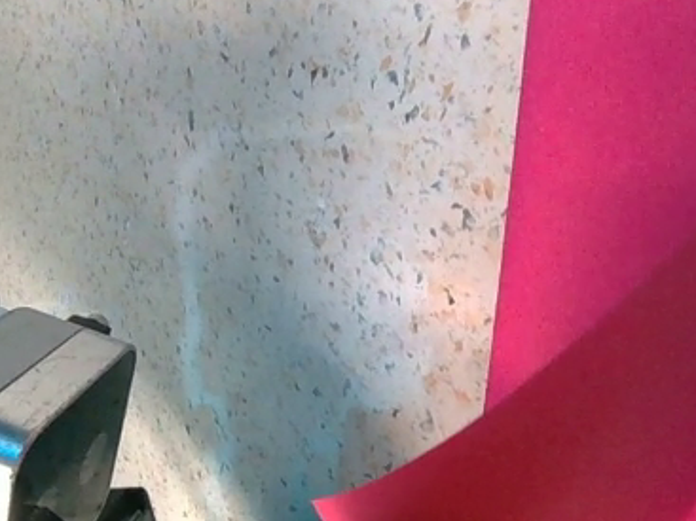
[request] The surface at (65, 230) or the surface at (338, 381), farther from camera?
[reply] surface at (65, 230)
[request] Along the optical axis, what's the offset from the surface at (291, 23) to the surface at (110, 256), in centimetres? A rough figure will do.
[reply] 12
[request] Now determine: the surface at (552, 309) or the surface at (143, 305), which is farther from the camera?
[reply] surface at (143, 305)
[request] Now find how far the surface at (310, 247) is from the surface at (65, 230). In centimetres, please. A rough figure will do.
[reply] 20
